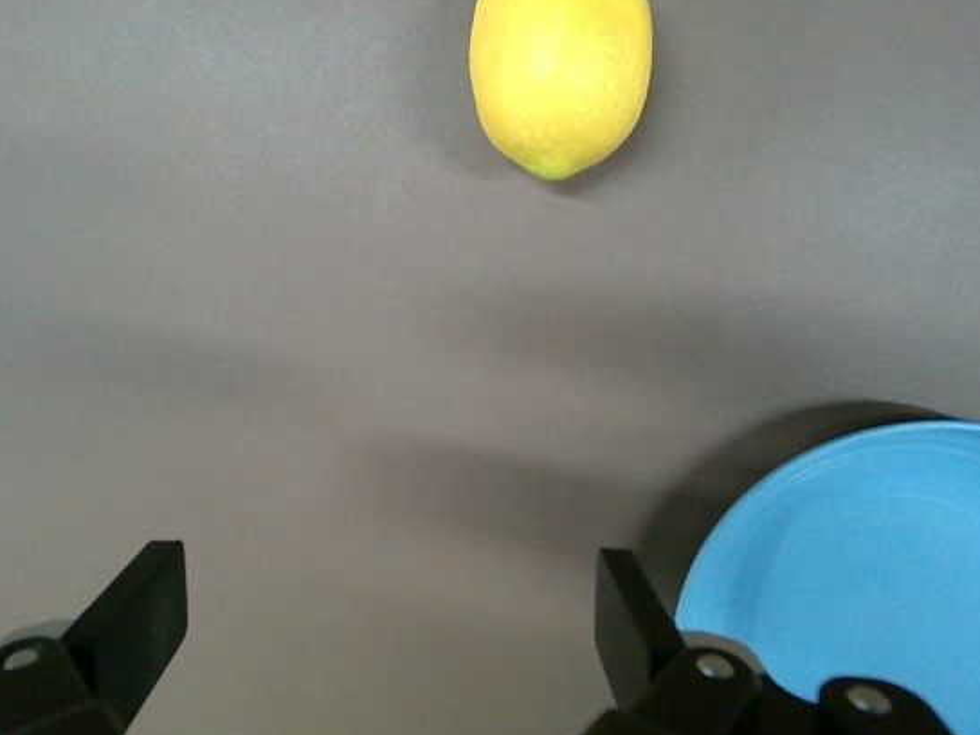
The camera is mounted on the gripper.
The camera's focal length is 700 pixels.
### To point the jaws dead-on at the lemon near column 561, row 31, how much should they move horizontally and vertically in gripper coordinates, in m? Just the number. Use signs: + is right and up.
[0.048, 0.144]

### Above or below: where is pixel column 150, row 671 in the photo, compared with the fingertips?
below

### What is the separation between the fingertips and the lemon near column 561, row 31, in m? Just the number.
0.163

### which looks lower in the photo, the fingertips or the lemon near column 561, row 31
the fingertips

